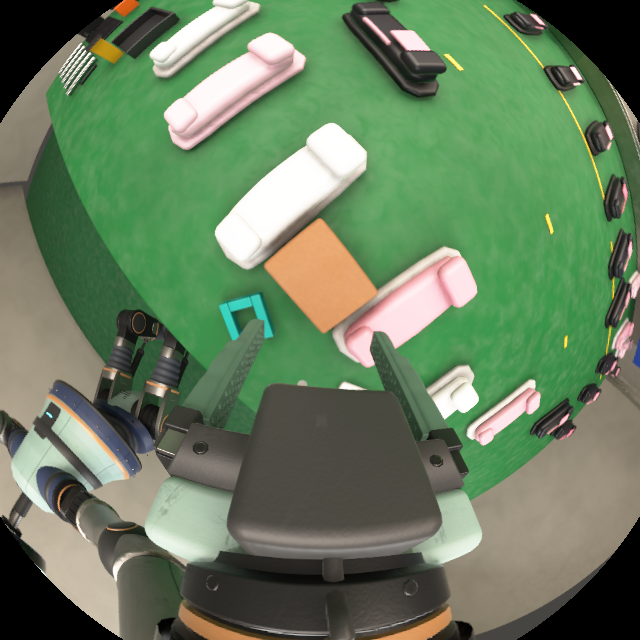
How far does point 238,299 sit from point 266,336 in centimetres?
8.0

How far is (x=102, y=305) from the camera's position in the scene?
1.128 m

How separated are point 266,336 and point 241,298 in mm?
79

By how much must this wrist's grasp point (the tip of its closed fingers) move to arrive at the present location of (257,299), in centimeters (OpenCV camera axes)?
(-10.2, -4.5, 19.4)

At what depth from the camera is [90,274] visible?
1036mm

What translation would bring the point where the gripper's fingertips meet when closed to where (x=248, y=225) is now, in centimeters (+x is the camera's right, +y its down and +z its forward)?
(-9.7, -14.2, 11.5)

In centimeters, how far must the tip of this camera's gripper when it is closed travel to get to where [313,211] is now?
22.6

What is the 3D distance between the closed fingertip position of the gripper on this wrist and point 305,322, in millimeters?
234

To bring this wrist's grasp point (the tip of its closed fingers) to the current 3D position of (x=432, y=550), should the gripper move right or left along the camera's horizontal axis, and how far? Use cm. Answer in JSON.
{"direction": "right", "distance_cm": 2.6}

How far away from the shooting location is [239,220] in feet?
0.906

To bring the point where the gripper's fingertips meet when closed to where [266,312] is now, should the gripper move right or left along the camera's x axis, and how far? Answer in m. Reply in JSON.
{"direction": "left", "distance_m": 0.089}

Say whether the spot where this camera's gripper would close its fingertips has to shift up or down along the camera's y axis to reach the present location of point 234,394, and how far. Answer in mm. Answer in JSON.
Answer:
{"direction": "down", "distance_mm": 24}

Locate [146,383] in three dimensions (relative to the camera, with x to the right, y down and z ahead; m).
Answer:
(-0.597, 0.219, 0.598)

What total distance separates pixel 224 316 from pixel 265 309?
0.076 metres

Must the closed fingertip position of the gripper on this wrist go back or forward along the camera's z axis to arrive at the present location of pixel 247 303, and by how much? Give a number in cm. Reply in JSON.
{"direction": "forward", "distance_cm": 19.6}

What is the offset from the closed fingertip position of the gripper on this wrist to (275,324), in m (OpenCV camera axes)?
(-0.079, -0.004, 0.234)

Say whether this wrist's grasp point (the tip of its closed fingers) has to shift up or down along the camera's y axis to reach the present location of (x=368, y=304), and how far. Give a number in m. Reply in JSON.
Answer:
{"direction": "up", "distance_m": 0.037}

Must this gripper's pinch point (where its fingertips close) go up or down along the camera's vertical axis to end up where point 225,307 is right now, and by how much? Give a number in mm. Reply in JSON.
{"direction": "up", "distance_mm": 33}

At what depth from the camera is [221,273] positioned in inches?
14.42

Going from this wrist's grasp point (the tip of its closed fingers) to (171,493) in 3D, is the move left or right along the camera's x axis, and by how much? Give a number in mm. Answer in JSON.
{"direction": "left", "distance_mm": 33}
